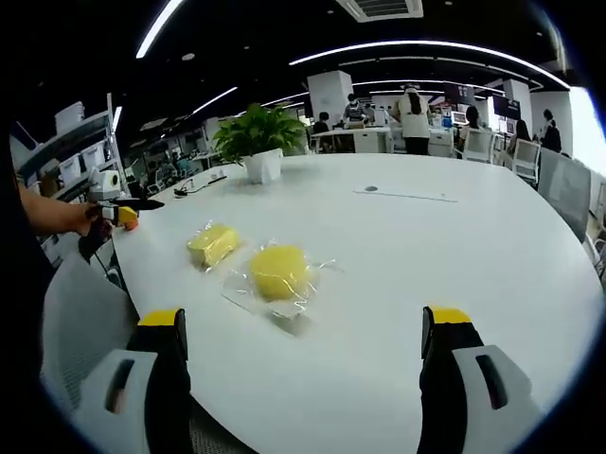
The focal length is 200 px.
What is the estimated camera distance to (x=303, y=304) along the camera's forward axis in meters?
0.241

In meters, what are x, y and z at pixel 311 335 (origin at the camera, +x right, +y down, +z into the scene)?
(0.007, 0.126, 0.200)

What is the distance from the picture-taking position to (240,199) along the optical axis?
0.669m

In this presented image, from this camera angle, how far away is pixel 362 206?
0.461m

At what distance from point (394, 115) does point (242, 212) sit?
262.2 centimetres

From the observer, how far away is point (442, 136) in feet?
7.114

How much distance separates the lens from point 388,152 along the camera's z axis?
2992 millimetres

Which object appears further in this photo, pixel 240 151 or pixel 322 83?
pixel 322 83

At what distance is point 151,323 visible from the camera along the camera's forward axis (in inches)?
2.79

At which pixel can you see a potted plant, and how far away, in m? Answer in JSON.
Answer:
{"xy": [259, 140], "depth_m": 0.699}

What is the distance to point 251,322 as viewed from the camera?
226 mm

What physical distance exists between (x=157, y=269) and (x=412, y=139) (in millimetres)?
2751

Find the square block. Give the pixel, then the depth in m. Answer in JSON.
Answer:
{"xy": [213, 245], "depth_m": 0.340}

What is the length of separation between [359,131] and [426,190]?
2789 mm

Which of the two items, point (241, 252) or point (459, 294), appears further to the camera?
point (241, 252)

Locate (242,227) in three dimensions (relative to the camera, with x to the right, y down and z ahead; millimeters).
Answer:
(-149, 10, 468)

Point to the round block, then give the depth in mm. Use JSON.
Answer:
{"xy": [279, 270], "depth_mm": 250}

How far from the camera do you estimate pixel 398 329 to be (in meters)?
0.181

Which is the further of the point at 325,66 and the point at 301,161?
the point at 325,66

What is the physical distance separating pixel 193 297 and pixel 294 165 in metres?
0.856
